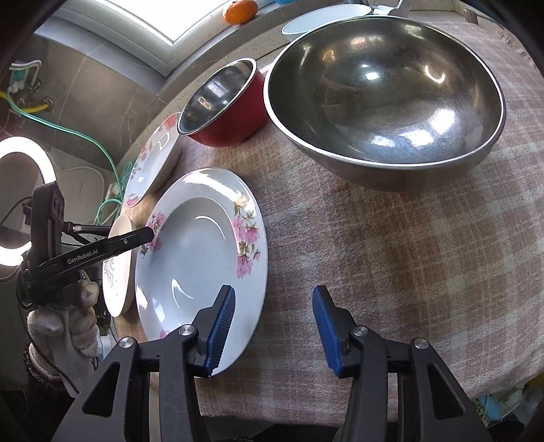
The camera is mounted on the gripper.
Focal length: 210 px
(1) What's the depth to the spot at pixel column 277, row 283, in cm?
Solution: 15.5 cm
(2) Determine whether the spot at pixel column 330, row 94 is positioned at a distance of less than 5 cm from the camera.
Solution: nope
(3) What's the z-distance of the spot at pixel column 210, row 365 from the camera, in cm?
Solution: 6.2 cm
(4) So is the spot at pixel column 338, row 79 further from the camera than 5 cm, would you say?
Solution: yep
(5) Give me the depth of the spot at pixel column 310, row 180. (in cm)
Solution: 15.8 cm
